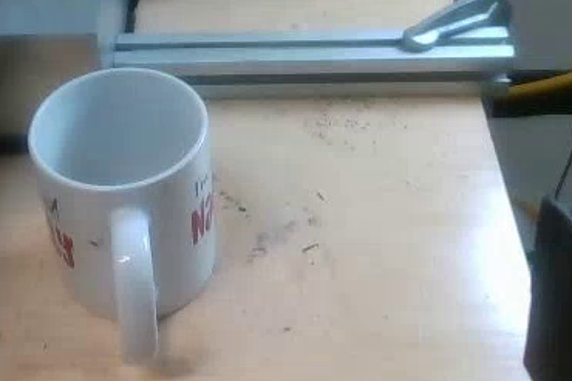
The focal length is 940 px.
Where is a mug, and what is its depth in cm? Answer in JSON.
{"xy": [124, 205], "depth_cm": 40.7}
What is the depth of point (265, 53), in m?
0.578
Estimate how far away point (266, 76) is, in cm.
58.2
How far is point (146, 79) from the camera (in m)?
0.462
